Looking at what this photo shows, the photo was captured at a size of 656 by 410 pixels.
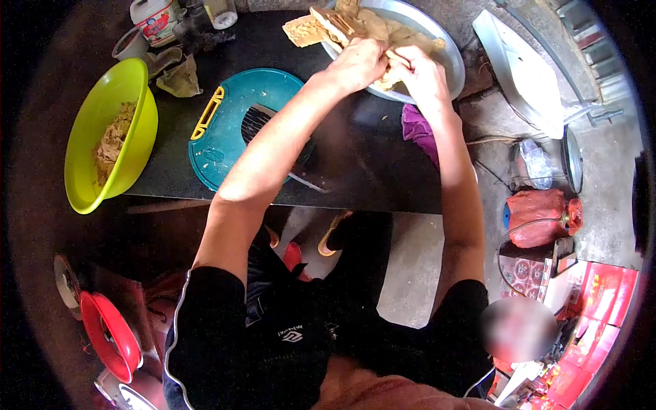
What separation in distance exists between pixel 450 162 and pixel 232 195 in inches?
11.97

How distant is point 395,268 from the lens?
1096mm

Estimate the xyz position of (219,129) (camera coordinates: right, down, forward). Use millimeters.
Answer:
(-237, -160, 393)

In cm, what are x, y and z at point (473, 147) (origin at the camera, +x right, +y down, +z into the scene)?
(103.5, -39.8, 119.6)

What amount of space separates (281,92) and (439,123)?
33.7cm

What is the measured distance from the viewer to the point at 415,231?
3.693ft

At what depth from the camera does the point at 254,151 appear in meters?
0.25

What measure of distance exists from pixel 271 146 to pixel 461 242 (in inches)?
11.75

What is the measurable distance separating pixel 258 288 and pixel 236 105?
43.9 cm

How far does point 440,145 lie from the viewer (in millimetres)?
270

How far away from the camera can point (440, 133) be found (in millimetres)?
261

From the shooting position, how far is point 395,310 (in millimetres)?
1074

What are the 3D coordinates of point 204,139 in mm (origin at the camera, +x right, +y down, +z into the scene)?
(-270, -140, 386)

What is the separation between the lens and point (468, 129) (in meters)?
1.16

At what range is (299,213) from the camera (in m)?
1.03

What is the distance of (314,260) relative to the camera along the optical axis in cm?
104.6
